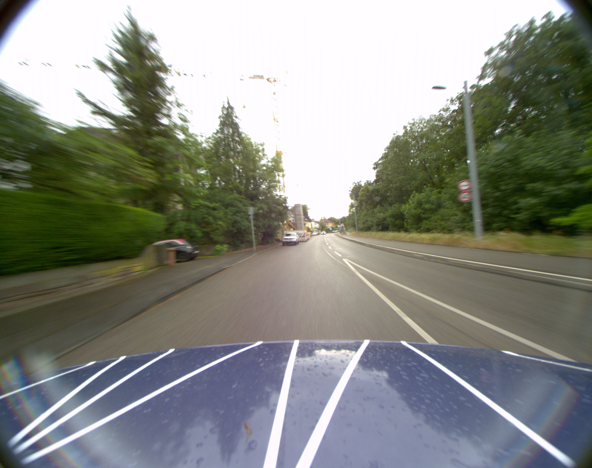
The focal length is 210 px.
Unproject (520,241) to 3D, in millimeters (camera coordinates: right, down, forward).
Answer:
(9607, 213, 8931)

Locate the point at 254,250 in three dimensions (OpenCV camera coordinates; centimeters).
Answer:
(-395, 132, 1907)

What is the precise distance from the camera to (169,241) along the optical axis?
1247 cm

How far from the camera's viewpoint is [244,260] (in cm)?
1311

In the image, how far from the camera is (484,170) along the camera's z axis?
11967mm

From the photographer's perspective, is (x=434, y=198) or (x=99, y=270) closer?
(x=99, y=270)

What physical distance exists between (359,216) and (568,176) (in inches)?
1745

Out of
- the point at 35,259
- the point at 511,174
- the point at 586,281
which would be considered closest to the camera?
the point at 35,259

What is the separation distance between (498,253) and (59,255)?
615 inches

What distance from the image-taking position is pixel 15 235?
424 centimetres

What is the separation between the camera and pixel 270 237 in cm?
3181

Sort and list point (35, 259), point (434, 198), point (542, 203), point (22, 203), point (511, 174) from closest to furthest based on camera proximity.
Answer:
1. point (22, 203)
2. point (35, 259)
3. point (542, 203)
4. point (511, 174)
5. point (434, 198)

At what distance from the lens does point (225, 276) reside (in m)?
8.64

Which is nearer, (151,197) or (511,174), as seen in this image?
(511,174)

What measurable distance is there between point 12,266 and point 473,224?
19.0 m

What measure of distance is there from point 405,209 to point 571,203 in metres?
13.1

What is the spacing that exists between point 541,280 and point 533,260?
9.51ft

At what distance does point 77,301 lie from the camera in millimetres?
5369

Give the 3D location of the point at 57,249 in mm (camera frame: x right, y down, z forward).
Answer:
(-5861, 326, 5094)

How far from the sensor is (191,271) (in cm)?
929

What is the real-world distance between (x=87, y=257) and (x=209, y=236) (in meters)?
9.93

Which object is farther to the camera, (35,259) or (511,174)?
(511,174)

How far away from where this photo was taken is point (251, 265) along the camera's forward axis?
1106cm
